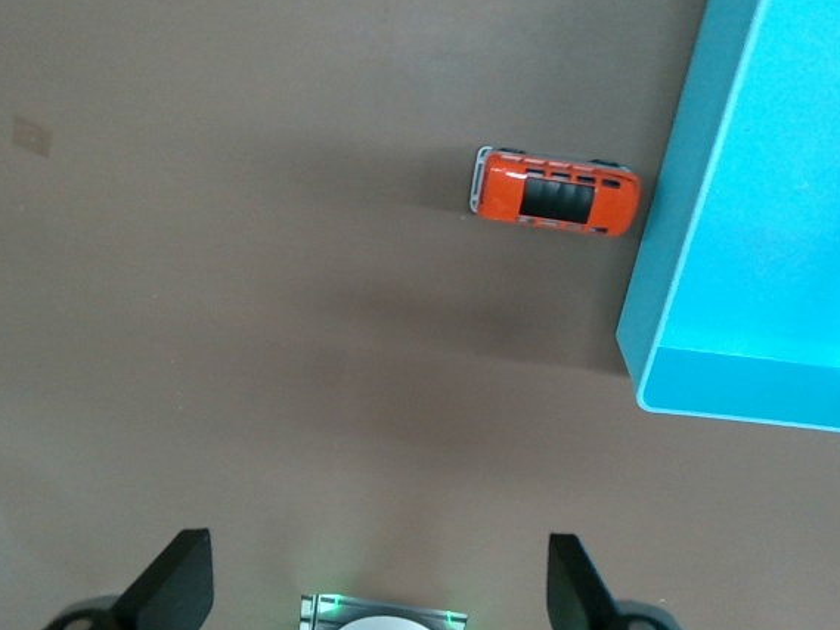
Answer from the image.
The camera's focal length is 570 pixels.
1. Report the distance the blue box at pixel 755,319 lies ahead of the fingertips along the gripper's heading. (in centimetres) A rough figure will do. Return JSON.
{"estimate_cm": 33}
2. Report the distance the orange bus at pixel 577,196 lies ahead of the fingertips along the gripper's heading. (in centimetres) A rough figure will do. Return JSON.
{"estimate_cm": 25}
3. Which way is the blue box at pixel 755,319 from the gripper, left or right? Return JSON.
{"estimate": "right"}
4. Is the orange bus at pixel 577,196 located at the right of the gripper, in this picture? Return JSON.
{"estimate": true}
